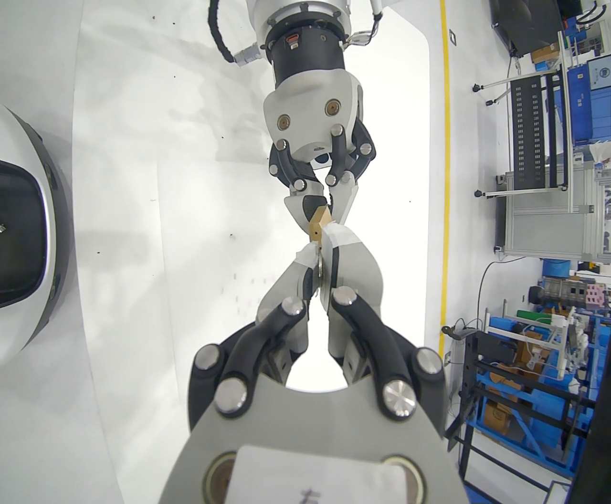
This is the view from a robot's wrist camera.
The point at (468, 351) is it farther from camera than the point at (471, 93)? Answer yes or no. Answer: No
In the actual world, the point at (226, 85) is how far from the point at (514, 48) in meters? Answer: It's about 5.53 m.
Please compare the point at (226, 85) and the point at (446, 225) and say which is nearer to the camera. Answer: Closer: the point at (226, 85)
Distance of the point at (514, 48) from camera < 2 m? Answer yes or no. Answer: No
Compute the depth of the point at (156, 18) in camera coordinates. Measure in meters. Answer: Somewhere near 0.22 m.
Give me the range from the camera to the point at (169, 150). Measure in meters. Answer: The camera is 0.24 m from the point at (169, 150).
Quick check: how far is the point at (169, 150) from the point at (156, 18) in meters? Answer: ~0.15 m
